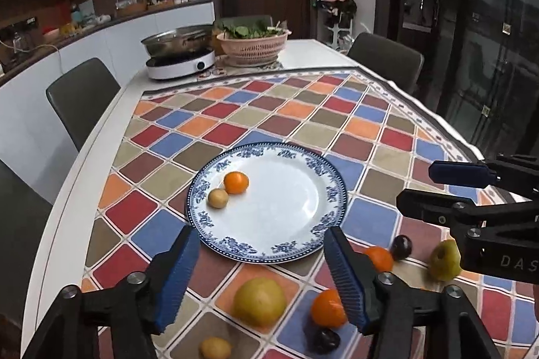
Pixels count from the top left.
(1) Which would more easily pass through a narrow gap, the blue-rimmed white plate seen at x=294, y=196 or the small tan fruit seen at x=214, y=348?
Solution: the small tan fruit
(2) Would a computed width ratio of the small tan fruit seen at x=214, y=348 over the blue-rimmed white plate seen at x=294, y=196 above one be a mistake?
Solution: yes
